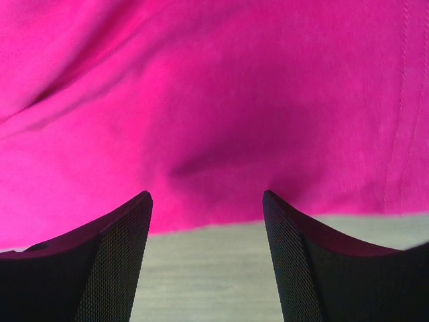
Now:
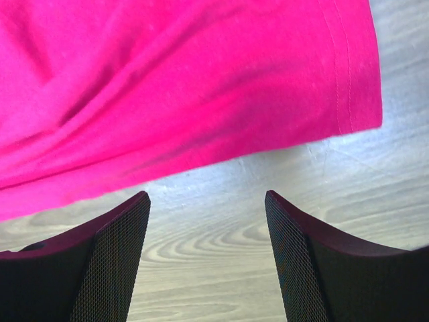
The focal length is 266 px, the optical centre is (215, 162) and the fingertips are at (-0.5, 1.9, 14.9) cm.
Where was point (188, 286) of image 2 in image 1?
[174, 265]
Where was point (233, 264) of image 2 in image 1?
[230, 246]
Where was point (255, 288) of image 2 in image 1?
[254, 271]
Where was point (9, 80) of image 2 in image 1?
out of view
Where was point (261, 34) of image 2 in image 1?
out of view
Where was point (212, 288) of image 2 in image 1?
[203, 268]
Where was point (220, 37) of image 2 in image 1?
out of view
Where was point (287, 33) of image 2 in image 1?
out of view
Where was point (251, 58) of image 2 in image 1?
out of view
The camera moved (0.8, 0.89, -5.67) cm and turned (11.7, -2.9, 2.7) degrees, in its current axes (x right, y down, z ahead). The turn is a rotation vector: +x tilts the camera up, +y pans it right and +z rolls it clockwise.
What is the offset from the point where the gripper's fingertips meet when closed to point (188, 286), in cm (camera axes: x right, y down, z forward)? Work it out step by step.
In image 1: (174, 265)
Lens distortion: small
Without the rotation = (174, 265) rotated by (-11.7, 2.9, -2.7) degrees = (191, 335)
Parallax in y = 335 - 286 = 49 px
Pixels from centre = 335 - 162 = 173 px
Depth = (focal length · move down - pixels from centre · move ahead) / parallax = (266 · 0.89 - 173 · (-5.67)) / 49 = (236.74 - (-980.91)) / 49 = 1217.65 / 49 = 24.9 cm
Right of the camera = (x - centre x) · depth / focal length = (188 - 215) · 24.9 / 266 = -2.5 cm
Down from the camera = (y - centre y) · depth / focal length = (286 - 162) · 24.9 / 266 = 11.6 cm
From the fingertips = (right, down, depth) - fingertips = (-2.5, 11.6, 24.9) - (-0.5, 1.9, 14.9) = (-2.0, 9.7, 10.0) cm
Would closing now pinch that exact spot? no
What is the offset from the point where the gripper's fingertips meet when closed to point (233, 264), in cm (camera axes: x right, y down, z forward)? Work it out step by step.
In image 1: (230, 246)
Lens distortion: small
Without the rotation = (230, 246) rotated by (-11.7, 2.9, -2.7) degrees = (251, 310)
Parallax in y = 310 - 264 = 46 px
Pixels from centre = 310 - 162 = 148 px
Depth = (focal length · move down - pixels from centre · move ahead) / parallax = (266 · 0.89 - 148 · (-5.67)) / 46 = (236.74 - (-839.16)) / 46 = 1075.9 / 46 = 23.4 cm
Right of the camera = (x - centre x) · depth / focal length = (233 - 215) · 23.4 / 266 = 1.6 cm
Down from the camera = (y - centre y) · depth / focal length = (264 - 162) · 23.4 / 266 = 9.0 cm
From the fingertips = (right, down, depth) - fingertips = (1.6, 9.0, 23.4) - (-0.5, 1.9, 14.9) = (2.1, 7.1, 8.5) cm
Would closing now pinch that exact spot? no
